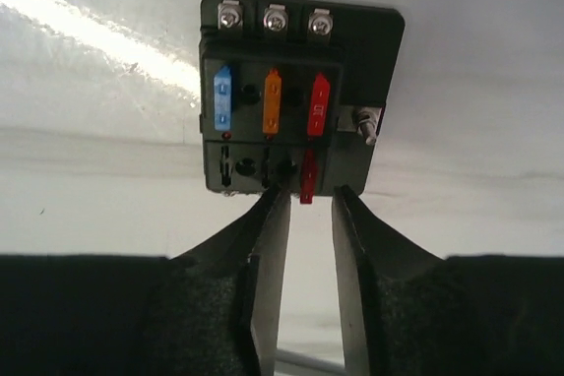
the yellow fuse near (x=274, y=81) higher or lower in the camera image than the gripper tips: higher
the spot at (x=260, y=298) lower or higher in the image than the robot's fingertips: lower
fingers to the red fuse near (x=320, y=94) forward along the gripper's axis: 0.016 m
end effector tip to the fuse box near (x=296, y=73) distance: 0.046 m
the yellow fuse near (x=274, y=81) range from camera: 0.126 m
